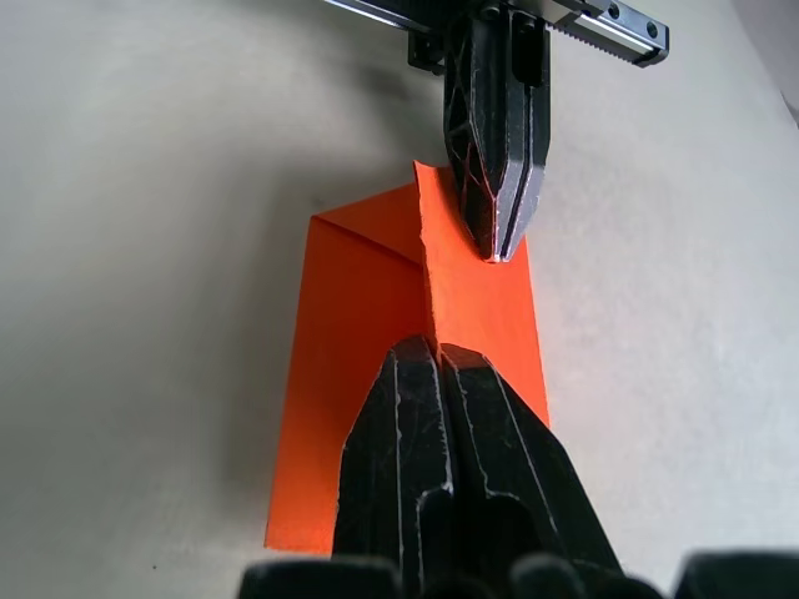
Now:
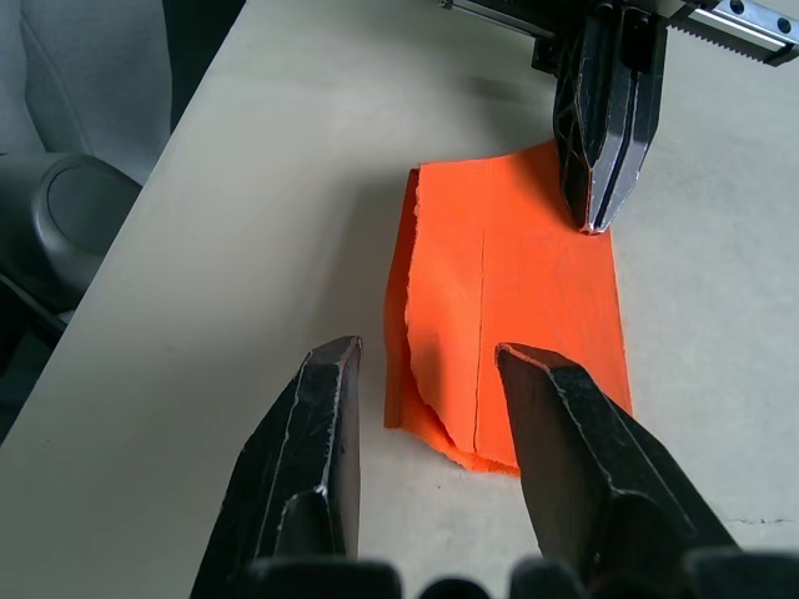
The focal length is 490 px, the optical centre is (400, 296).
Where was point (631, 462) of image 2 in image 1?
on the gripper
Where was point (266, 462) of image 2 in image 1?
on the gripper
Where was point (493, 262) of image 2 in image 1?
moved
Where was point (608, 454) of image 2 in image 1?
on the gripper
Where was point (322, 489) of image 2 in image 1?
on the gripper
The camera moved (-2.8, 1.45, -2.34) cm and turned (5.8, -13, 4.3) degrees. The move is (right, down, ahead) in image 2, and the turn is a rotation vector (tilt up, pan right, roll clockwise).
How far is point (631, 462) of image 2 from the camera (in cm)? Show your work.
In image 1: it moves with the camera, so can't triangulate
Depth by eye ≈ 6.3 cm
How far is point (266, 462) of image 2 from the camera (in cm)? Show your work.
In image 1: it moves with the camera, so can't triangulate
Depth by eye ≈ 6.3 cm
